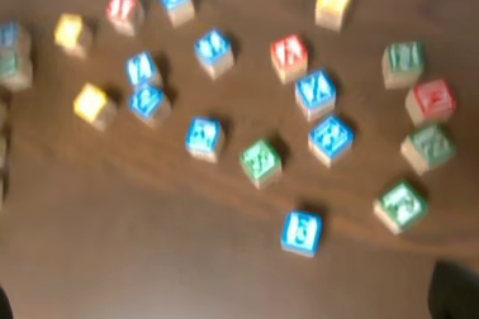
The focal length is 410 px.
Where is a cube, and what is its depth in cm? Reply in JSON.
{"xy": [401, 206], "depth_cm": 35.3}
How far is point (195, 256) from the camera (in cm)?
40.9
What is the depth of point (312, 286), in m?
0.377
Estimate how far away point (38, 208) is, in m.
0.464
